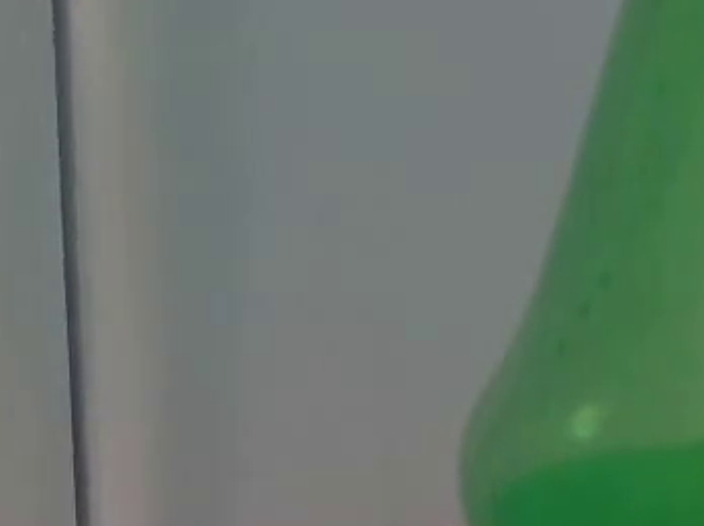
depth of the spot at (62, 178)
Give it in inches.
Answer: Close to 8.4in.
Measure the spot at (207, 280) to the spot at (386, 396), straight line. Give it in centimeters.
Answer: Around 5.3cm.
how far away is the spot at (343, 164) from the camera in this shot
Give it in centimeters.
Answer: It's roughly 24.5cm from the lens.
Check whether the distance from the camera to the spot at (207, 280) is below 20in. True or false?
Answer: true
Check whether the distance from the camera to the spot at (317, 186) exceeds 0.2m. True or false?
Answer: true
